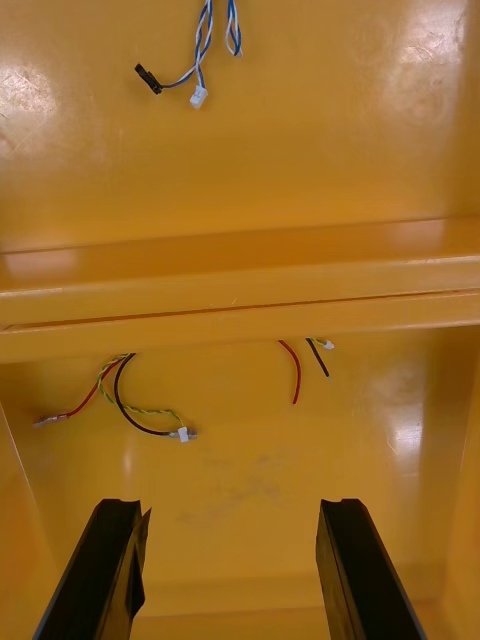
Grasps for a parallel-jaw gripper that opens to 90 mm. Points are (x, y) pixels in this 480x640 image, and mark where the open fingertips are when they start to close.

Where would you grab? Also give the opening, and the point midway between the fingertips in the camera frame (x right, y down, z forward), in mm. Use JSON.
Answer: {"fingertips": [[132, 105], [172, 59]], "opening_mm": 27, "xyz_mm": [-37, -111, 183]}

